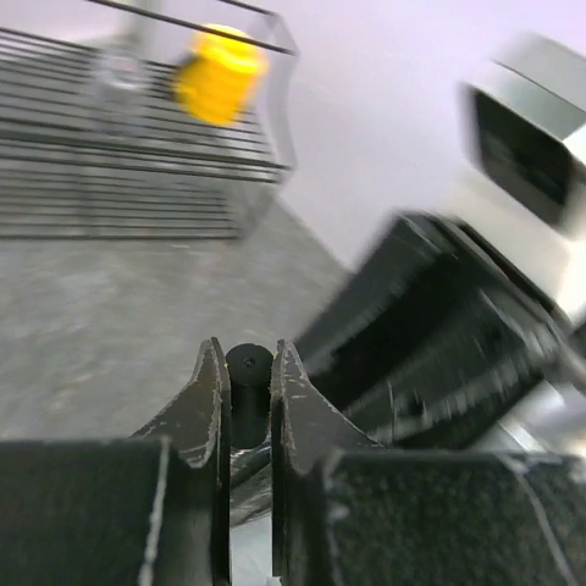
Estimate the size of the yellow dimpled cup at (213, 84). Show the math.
Real span ~ 10.3 cm
Edges: (195, 116), (239, 40)
Span in the image = sqrt((239 - 195)**2 + (116 - 40)**2) = 88 px
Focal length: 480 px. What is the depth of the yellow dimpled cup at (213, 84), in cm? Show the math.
Depth = focal length * real span / span in the image = 480 * 10.3 / 88 = 56.2 cm
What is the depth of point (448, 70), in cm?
62.9
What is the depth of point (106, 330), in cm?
55.0
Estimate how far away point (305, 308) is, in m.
0.713
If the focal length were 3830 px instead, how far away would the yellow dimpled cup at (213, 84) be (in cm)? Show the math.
Depth = focal length * real span / span in the image = 3830 * 10.3 / 88 = 448.3 cm
